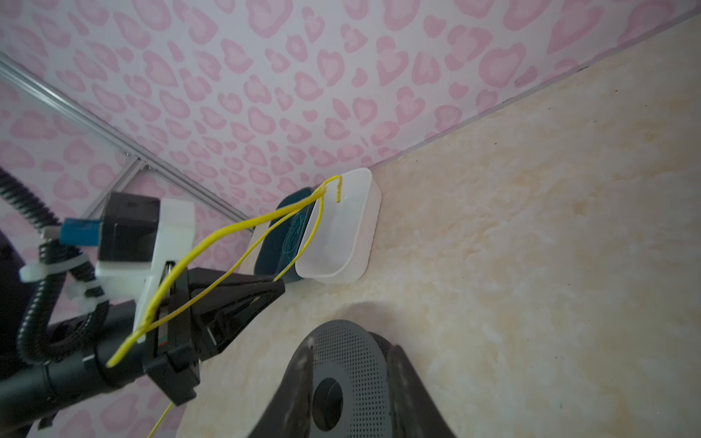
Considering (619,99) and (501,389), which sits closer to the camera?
(501,389)

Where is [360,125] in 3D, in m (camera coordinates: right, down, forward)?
(0.029, -0.213, 0.588)

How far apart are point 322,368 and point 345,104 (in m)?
0.489

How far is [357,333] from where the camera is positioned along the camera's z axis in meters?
0.344

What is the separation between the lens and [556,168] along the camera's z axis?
1.166 feet

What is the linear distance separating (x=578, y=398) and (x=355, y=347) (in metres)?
0.236

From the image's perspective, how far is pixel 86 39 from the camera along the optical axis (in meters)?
0.528

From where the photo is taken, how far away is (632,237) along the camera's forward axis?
270 millimetres

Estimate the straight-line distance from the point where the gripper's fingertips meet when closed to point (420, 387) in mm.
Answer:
32

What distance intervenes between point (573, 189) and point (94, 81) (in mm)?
1001

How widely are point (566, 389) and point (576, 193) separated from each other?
22.2 centimetres

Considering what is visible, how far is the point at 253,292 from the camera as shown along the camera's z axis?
0.717 feet

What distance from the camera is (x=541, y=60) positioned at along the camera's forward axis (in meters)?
0.438

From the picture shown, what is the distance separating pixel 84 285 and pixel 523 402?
0.389 meters

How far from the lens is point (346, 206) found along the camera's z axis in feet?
2.038

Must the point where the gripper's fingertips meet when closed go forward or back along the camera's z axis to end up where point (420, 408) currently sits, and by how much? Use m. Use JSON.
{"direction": "back", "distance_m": 0.030}

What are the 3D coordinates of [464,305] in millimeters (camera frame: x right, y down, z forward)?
(160, 110, 341)

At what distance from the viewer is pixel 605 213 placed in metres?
0.294

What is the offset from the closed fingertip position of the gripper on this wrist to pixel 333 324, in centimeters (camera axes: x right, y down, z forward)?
(-2.2, 10.0, 28.4)

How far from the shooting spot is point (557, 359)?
25.9 cm

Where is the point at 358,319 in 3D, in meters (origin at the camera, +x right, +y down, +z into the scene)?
(0.018, 0.165, 0.437)

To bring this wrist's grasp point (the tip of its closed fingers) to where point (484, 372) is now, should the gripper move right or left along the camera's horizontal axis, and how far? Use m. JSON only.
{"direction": "right", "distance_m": 0.162}

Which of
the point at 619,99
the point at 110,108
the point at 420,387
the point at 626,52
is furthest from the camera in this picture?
the point at 110,108

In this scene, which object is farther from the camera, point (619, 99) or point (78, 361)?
point (619, 99)

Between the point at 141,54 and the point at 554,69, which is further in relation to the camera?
the point at 141,54

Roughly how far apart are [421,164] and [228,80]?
18.46 inches

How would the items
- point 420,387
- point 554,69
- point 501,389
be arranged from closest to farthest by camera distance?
point 420,387 < point 501,389 < point 554,69
